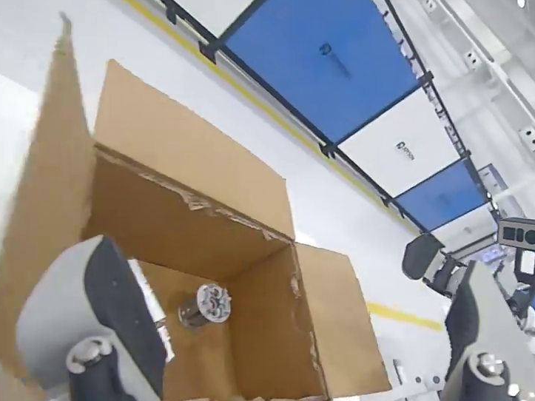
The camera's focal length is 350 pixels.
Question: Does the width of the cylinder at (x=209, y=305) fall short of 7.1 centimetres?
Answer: yes

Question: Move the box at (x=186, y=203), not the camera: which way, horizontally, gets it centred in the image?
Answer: right

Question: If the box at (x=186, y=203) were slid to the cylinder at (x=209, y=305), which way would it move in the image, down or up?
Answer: down

